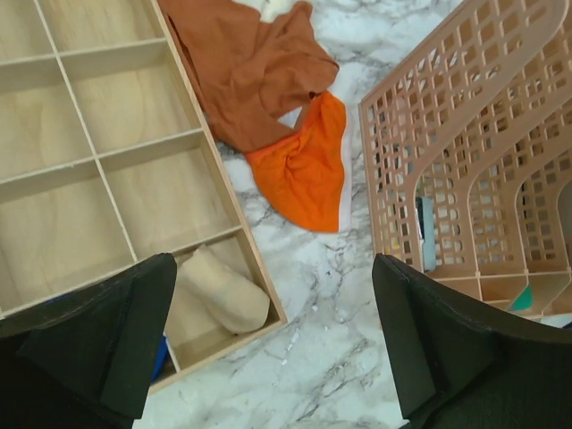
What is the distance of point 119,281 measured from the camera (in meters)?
0.107

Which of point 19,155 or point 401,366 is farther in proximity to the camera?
point 19,155

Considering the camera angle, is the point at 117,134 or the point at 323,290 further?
the point at 323,290

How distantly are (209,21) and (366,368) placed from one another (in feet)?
1.553

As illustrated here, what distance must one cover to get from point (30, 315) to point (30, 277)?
31.4 cm

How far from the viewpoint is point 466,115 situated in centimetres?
33.0

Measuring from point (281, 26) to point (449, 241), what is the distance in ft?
1.165

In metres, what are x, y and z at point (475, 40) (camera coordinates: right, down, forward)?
(0.171, -0.164, 0.319)

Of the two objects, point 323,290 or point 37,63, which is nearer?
point 37,63

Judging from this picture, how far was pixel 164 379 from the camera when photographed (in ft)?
1.031

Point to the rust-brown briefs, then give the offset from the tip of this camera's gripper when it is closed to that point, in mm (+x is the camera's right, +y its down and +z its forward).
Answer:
[250,71], offset (-39, -196, 271)

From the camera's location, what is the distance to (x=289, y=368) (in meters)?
0.403

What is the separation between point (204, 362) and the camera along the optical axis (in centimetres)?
33.0

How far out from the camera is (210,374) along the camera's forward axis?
37.4cm

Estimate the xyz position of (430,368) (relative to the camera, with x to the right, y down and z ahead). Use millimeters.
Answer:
(37, 39, 91)

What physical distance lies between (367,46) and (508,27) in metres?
0.270

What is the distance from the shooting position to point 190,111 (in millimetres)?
390

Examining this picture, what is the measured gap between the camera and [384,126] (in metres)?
0.456
